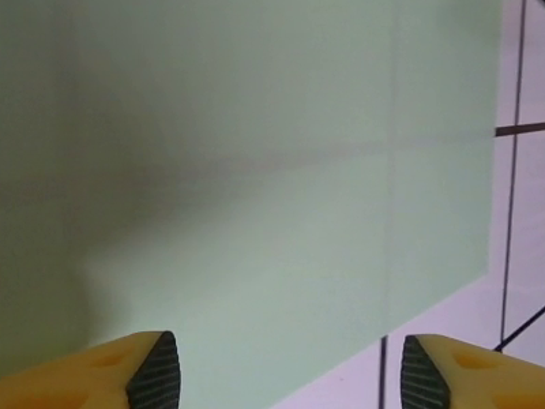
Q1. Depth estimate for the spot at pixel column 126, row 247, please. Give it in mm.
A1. Close to 103 millimeters.

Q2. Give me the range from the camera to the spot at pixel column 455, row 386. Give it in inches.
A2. Approximately 2.8 inches.

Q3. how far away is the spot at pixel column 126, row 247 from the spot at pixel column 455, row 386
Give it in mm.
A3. Looks like 62 millimeters.

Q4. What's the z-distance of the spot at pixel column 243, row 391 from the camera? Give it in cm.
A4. 13.2 centimeters.

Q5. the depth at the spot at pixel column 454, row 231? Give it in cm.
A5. 20.1 centimeters.

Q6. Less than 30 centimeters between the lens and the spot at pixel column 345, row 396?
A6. Yep.

